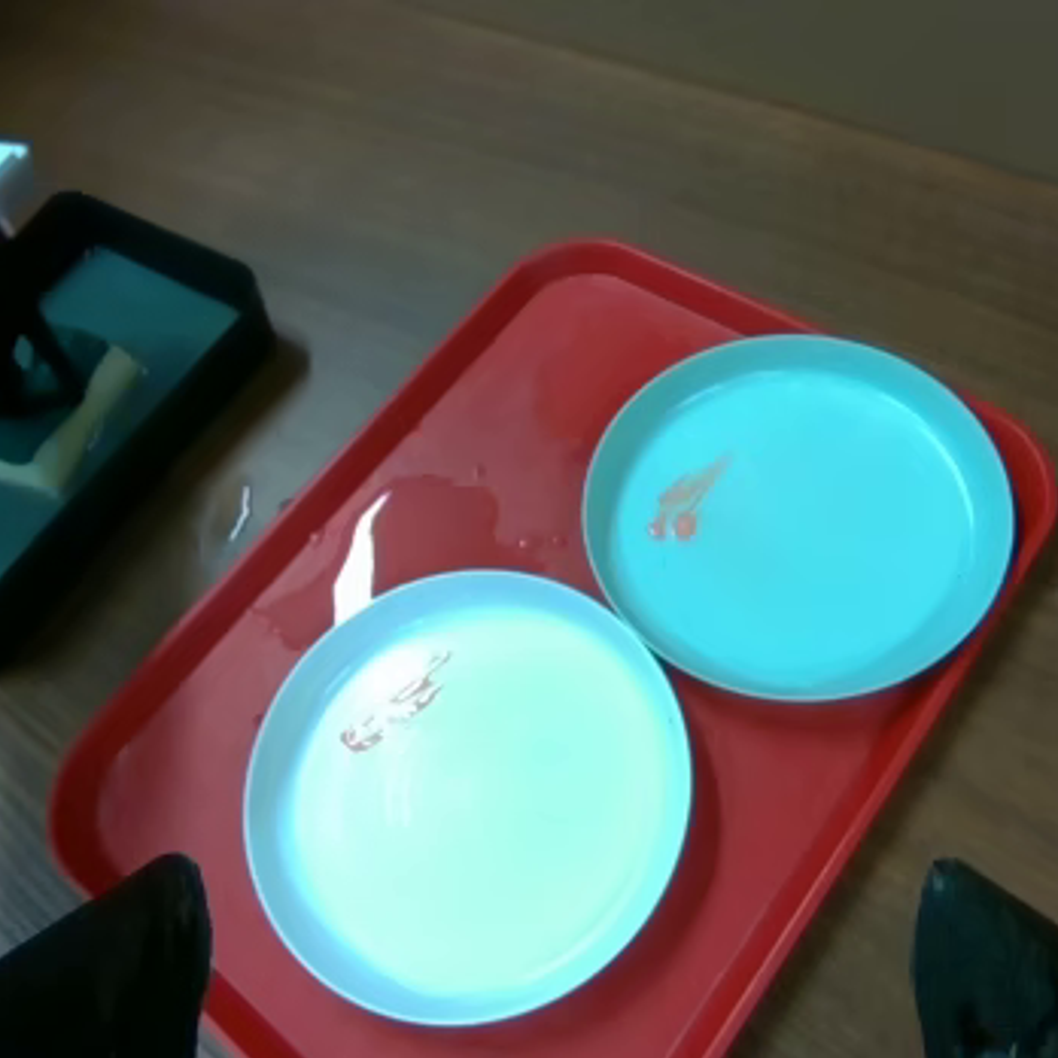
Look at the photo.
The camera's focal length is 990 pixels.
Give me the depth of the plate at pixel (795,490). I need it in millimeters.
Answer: 455 mm
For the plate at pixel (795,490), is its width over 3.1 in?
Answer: yes
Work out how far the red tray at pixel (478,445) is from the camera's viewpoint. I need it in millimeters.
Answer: 498 mm
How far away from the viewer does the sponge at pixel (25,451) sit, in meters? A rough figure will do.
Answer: 0.51 m
